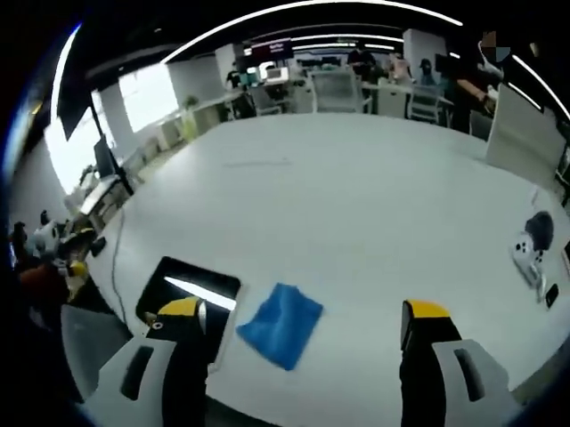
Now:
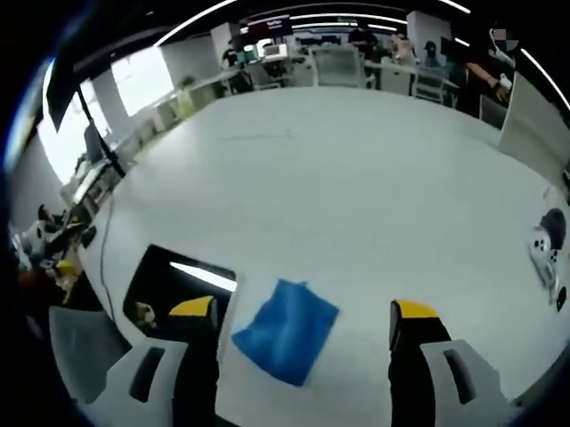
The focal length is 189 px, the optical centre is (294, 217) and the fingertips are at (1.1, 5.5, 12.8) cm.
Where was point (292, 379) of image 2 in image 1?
[285, 364]
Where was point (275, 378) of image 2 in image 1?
[272, 363]
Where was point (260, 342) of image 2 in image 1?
[260, 333]
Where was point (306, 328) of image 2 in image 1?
[295, 323]
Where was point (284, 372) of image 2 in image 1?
[278, 359]
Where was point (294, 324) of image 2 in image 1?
[287, 320]
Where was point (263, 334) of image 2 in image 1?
[262, 327]
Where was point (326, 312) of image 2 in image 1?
[312, 309]
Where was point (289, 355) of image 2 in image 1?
[282, 345]
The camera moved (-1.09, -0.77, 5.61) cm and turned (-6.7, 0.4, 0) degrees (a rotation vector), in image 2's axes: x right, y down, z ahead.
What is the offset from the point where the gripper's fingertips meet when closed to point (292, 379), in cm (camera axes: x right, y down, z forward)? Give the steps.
Same point in image 1: (285, 364)
Lens distortion: too large to triangulate
Estimated depth ≈ 13.9 cm
Right of the camera ≈ -0.2 cm
Down from the camera ≈ 16.5 cm
From the fingertips = (right, down, depth) - fingertips = (-0.2, 16.5, 13.9) - (1.1, 5.5, 12.8) = (-1.3, 11.0, 1.1) cm
If I closed now, would that point be between the fingertips? no
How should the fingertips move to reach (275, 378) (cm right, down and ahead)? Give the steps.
Same point in image 1: (272, 363)
Lens distortion: too large to triangulate
Estimated depth ≈ 14.1 cm
Right of the camera ≈ -2.0 cm
Down from the camera ≈ 16.7 cm
From the fingertips = (right, down, depth) - fingertips = (-2.0, 16.7, 14.1) - (1.1, 5.5, 12.8) = (-3.1, 11.2, 1.3) cm
If I closed now, would that point be between the fingertips? no
